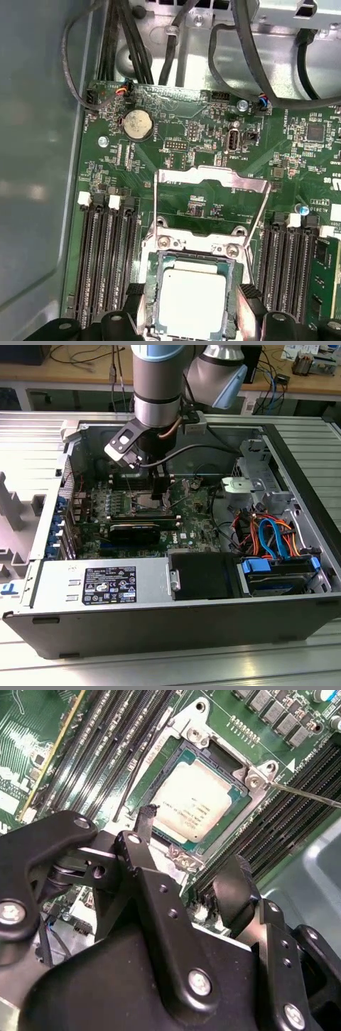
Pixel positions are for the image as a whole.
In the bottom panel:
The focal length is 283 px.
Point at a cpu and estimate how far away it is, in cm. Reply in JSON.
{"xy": [193, 809], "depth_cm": 17.6}
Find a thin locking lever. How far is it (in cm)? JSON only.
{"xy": [321, 799], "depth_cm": 13.2}
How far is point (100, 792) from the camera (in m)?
0.175
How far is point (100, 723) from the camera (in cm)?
15.5
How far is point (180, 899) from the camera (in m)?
0.087
